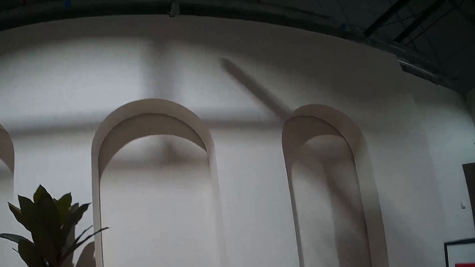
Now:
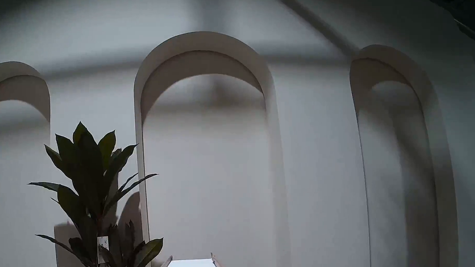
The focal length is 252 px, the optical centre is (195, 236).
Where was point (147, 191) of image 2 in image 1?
[102, 242]
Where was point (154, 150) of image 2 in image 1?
[109, 203]
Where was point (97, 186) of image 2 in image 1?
[54, 239]
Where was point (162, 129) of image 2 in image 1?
[117, 184]
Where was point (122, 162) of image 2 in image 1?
[78, 216]
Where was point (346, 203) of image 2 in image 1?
[279, 248]
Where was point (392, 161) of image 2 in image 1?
[323, 207]
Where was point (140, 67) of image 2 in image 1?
[97, 129]
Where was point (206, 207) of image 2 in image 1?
[157, 253]
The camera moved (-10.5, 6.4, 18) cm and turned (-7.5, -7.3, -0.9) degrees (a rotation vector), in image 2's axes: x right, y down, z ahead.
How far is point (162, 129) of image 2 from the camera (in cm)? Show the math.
Match in image 1: (117, 184)
Lens distortion: small
Without the rotation = (117, 184) rotated by (7.5, 7.3, 0.9) degrees = (150, 150)
Shift in y = 150 − 129 = 21 px
Pixels from centre = 150 − 236 = -86 px
Depth = (focal length × move down − pixels from centre × move ahead) ÷ shift = (252 × 6.4 − (-86) × 18) ÷ 21 = (1612.8 − (-1548)) ÷ 21 = 3160.8 ÷ 21 = 150.5 cm
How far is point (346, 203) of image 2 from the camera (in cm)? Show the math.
Match in image 1: (279, 248)
Lens distortion: too large to triangulate
Depth ≈ 137.3 cm
